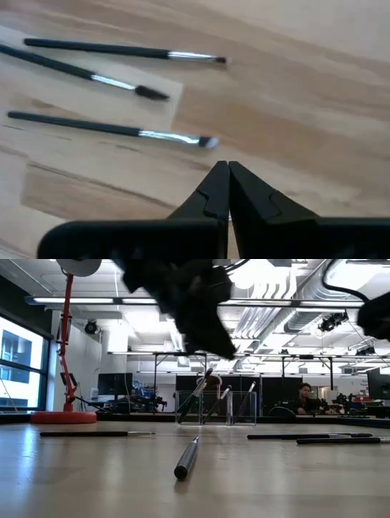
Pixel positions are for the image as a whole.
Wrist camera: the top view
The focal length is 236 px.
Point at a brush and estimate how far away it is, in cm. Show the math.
Pixel: (111, 129)
Edge pixels: (7, 115), (217, 144)
Size in the image = √((217 − 7)² + (144 − 115)²) = 212 px
Physical size ≈ 16.0 cm
Distance = focal length × physical size ÷ size in the image = 236 × 16.0 ÷ 212 = 17.8 cm
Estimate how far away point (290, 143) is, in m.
0.162
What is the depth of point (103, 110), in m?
0.170
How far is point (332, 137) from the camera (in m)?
0.159
